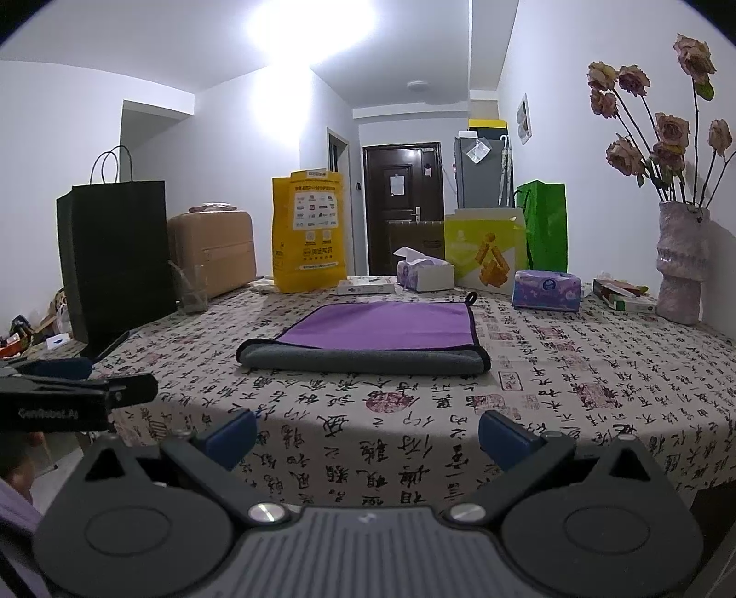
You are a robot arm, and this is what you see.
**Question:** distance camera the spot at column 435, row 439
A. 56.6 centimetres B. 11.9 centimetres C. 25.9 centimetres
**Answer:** C.

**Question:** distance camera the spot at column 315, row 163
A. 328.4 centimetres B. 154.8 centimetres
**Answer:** A.

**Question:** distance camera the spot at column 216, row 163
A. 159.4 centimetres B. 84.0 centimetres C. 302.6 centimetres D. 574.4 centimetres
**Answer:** C.

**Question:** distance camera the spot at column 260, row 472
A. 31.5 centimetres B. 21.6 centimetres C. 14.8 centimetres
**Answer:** A.

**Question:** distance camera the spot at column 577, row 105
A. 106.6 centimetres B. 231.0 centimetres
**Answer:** A.

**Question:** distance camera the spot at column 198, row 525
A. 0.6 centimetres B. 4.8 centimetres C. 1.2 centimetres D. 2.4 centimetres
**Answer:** B.

